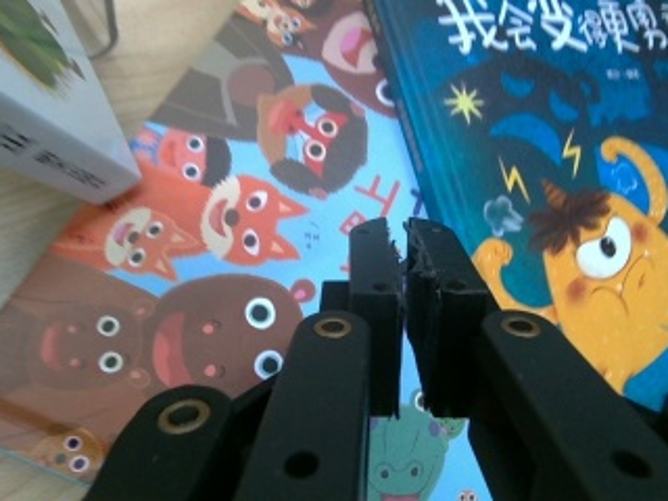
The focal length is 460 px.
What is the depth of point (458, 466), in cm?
14.7
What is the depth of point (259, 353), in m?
0.136
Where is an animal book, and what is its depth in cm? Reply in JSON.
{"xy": [165, 295], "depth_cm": 13.1}
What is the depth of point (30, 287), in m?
0.120
